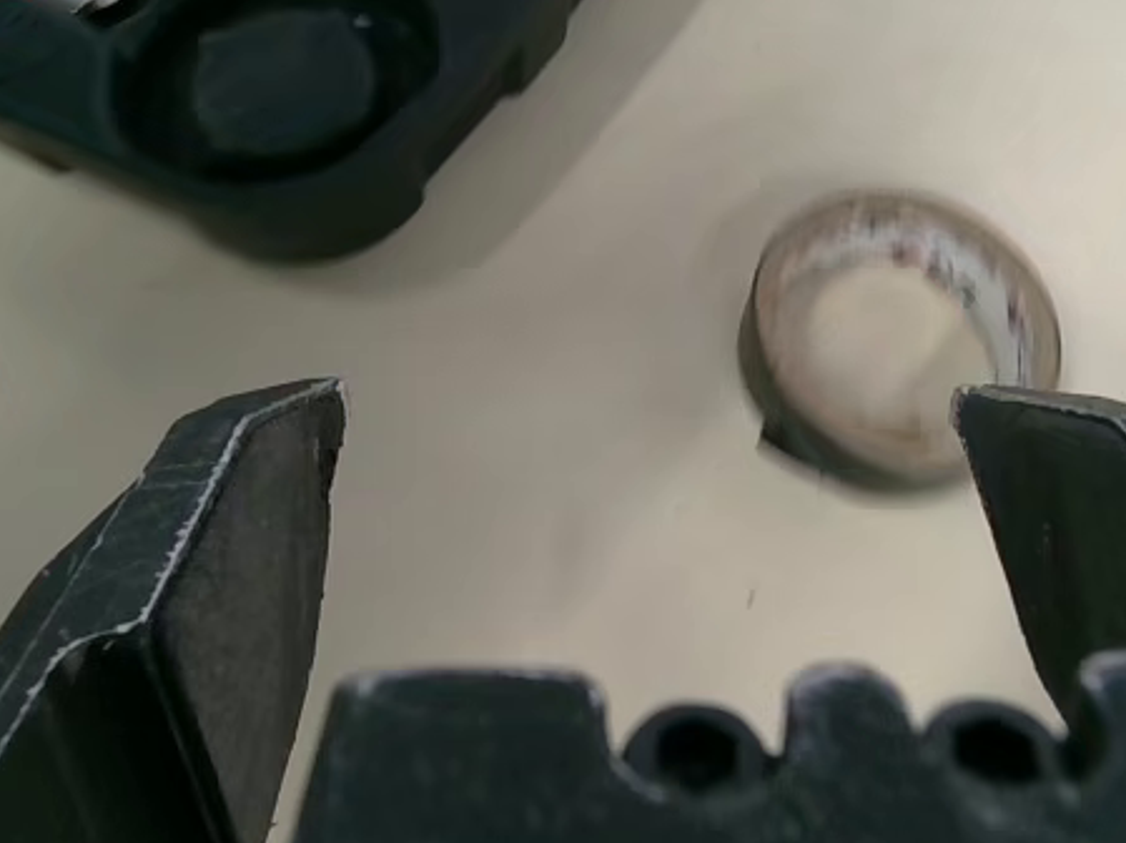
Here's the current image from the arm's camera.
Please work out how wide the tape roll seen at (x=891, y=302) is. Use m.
Roughly 0.055 m.
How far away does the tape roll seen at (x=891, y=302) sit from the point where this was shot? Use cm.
About 17.9 cm.
